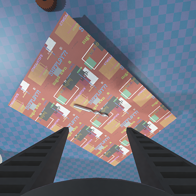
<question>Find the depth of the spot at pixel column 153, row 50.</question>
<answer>16 cm</answer>
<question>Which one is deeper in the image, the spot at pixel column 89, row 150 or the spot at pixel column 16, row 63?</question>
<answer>The spot at pixel column 89, row 150</answer>
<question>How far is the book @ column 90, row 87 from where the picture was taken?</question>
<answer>16 cm</answer>
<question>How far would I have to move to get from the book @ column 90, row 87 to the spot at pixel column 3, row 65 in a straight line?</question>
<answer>13 cm</answer>
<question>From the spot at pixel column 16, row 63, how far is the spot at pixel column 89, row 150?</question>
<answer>19 cm</answer>
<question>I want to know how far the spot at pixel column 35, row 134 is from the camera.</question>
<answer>21 cm</answer>
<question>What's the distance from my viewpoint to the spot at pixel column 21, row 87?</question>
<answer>16 cm</answer>
